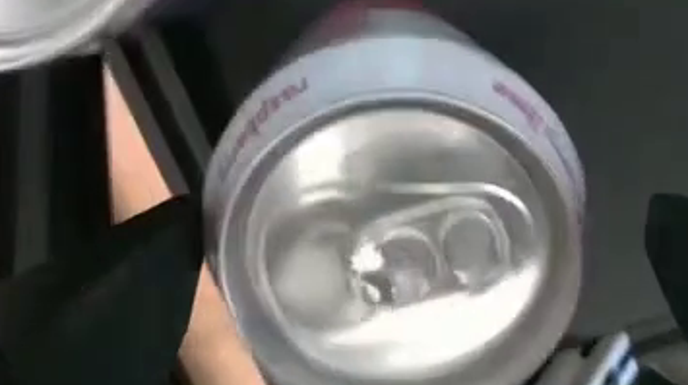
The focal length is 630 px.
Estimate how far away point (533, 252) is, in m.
0.092
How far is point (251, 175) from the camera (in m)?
0.090
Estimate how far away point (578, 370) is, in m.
0.225
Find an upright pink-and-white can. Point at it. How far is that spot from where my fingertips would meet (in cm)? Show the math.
Where the fingertips would meet: at (424, 224), depth ≈ 11.0 cm
Upright pink-and-white can: at (390, 252), depth ≈ 9.2 cm
Ahead = object depth - fingertip depth = 9.2 - 11.0 = -1.8 cm
Right of the fingertips ≈ -0.6 cm
Down from the fingertips ≈ 0.1 cm
Distance = √(ahead² + right² + down²) = √((-1.8)² + (-0.6)² + 0.1²) = 1.9 cm
